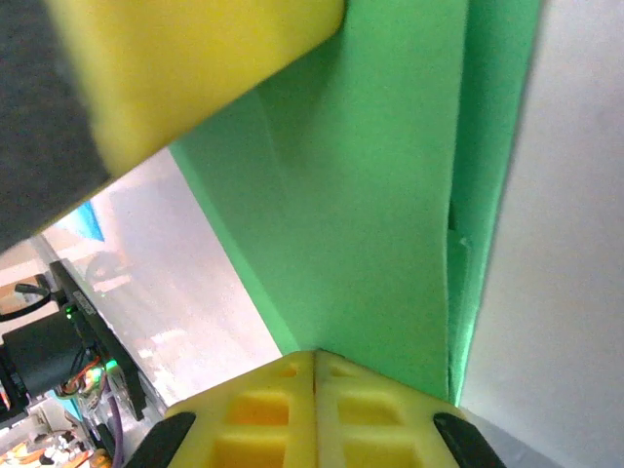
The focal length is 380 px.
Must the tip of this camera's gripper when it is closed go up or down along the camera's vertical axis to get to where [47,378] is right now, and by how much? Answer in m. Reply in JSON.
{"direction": "down", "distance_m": 0.088}

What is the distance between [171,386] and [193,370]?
0.06m

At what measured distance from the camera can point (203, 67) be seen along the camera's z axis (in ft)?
0.12

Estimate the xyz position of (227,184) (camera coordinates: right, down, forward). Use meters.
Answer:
(-0.020, -0.012, 0.095)

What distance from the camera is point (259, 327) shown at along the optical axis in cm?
11.1

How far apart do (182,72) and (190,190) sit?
0.08m

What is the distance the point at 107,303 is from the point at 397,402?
27.3 centimetres

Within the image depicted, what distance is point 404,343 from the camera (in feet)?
0.23

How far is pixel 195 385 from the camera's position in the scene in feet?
0.60

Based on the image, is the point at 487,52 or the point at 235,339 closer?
the point at 487,52

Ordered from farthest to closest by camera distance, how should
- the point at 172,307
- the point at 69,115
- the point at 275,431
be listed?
the point at 172,307
the point at 275,431
the point at 69,115

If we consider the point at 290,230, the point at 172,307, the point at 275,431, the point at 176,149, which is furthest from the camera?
the point at 172,307

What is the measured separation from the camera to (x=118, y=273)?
221mm

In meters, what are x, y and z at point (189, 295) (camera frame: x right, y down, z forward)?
(-0.046, 0.023, 0.145)

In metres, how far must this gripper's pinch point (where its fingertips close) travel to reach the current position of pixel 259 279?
0.03

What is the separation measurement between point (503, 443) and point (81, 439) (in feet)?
4.56

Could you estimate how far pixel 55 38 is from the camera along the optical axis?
30mm

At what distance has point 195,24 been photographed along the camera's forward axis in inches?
1.43

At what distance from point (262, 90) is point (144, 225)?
0.10 meters

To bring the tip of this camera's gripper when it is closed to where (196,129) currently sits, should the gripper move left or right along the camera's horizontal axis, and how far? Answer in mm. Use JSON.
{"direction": "left", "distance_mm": 30}

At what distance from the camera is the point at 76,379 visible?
340mm

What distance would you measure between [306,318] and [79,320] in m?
0.33

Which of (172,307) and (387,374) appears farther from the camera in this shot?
(172,307)

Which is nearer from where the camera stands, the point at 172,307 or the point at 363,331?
the point at 363,331

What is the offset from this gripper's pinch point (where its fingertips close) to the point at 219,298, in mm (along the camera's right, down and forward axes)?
(-31, -13, 31)

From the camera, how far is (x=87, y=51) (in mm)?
31

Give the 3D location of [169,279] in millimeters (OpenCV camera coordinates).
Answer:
(-57, 18, 156)
